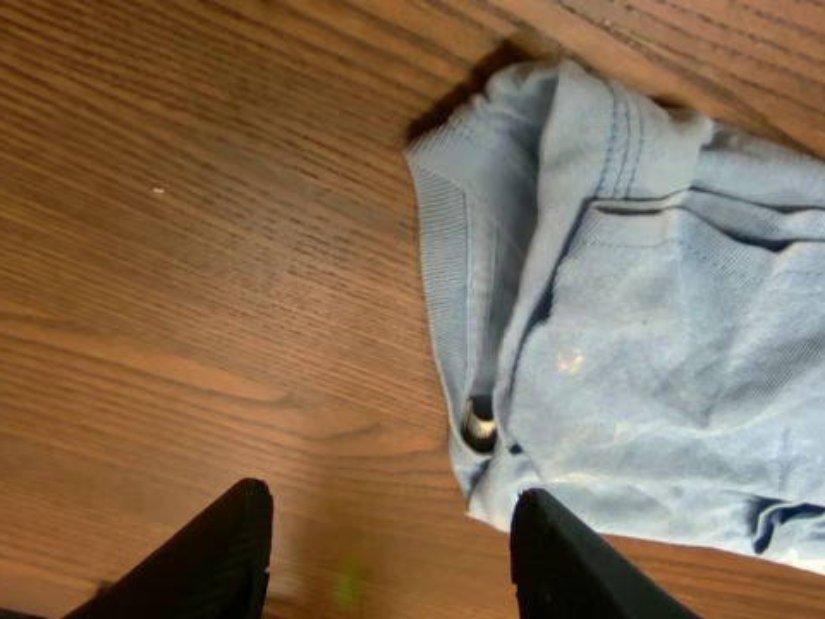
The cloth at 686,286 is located 11.9 cm from the end effector's fingertips.
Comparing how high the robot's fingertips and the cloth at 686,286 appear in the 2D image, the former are lower.
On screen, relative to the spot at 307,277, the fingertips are lower.
